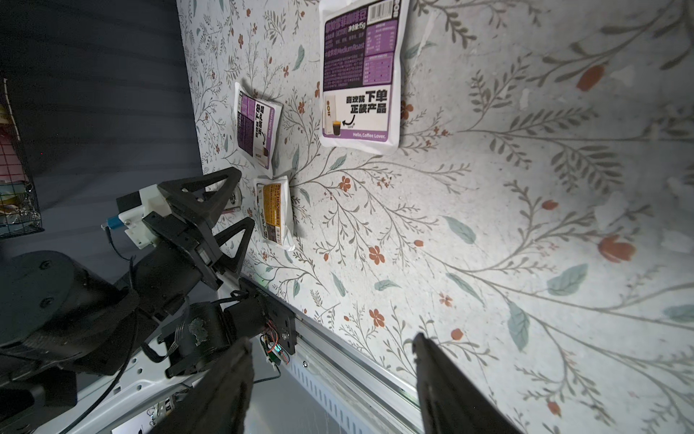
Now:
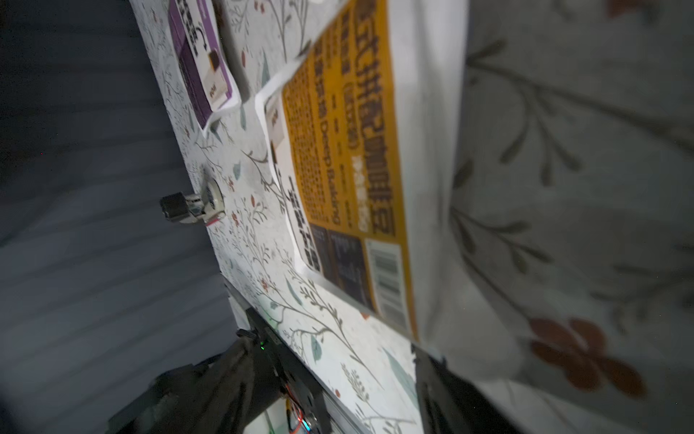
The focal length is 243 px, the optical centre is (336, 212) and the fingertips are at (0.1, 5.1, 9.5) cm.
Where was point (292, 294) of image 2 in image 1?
[287, 257]
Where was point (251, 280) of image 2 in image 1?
[252, 254]
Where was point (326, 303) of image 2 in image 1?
[307, 258]
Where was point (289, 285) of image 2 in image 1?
[286, 252]
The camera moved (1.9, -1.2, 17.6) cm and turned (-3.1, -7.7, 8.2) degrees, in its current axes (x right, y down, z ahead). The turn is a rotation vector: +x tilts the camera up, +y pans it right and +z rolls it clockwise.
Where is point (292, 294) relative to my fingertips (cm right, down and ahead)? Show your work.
Match in image 1: (287, 257)
Lens distortion: small
Corrected for the turn = (287, 257) rotated by (3.1, 7.7, -8.2) degrees = (326, 247)
Disparity in y = 247 - 294 = -47 px
Pixels from centre = 247 - 212 = 35 px
Depth = (focal length × move down - pixels from centre × move ahead) / disparity = (243 × (-1.2) - 35 × 17.6) / (-47) = (-291.6 - 616) / (-47) = -907.6 / (-47) = 19.3 cm
Right of the camera ≈ -3.5 cm
Down from the camera ≈ 6.0 cm
Offset = (right, down, depth) - fingertips = (-3.5, 6.0, 19.3) - (0.1, 5.1, 9.5) = (-3.6, 0.9, 9.8) cm
Between the fingers? no
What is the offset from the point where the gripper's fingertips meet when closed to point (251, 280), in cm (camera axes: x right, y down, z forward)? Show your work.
Match in image 1: (252, 254)
Lens distortion: small
Corrected for the turn = (252, 254) rotated by (3.1, 7.7, -8.2) degrees = (293, 248)
Disparity in x = 293 - 251 = 42 px
Pixels from centre = 293 - 336 = -43 px
Depth = (focal length × move right - pixels from centre × move ahead) / disparity = (243 × 1.9 - (-43) × 17.6) / 42 = (461.7 - (-756.8)) / 42 = 1218.5 / 42 = 29.0 cm
Right of the camera ≈ -10.1 cm
Down from the camera ≈ 7.5 cm
Offset = (right, down, depth) - fingertips = (-10.1, 7.5, 29.0) - (0.1, 5.1, 9.5) = (-10.2, 2.4, 19.5) cm
Between the fingers? no
